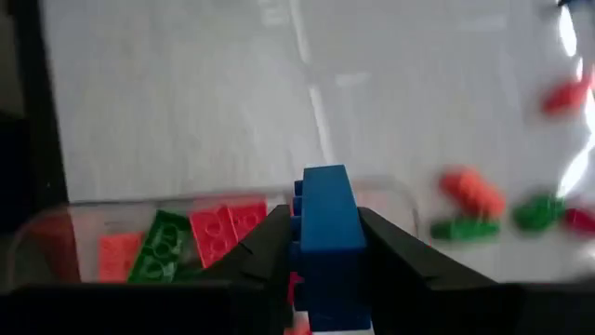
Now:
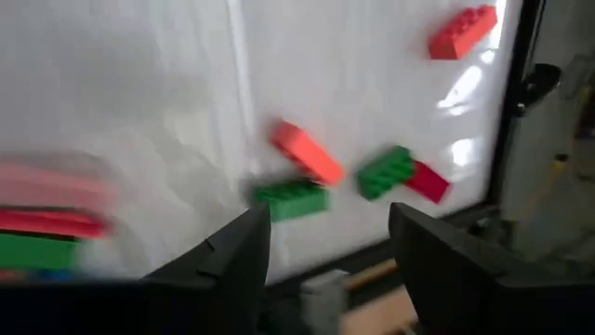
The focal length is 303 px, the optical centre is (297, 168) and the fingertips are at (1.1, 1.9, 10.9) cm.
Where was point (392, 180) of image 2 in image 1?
[547, 217]
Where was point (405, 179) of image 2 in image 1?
[557, 217]
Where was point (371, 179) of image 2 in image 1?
[529, 216]
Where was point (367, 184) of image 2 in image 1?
[527, 220]
